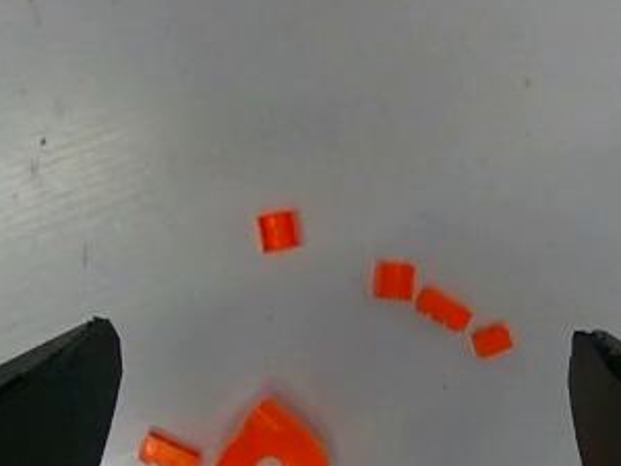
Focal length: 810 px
> Between point (315, 272) and point (42, 357), what's the distance? I need it in millimeters.
229 mm
> From where this photo was taken, how far away is point (371, 67)? I need it in millimeters.
354 mm
> Less than 160 mm between the lens and point (586, 94)?
nope
> Give the depth of point (129, 288) relative to the camera. I need it in millimeters.
340 mm
> Say whether point (42, 357) sits closer to the lens than point (315, 272) does.
yep
> Tell me the distance from the viewpoint to point (143, 344). I need it in millimeters.
341 mm
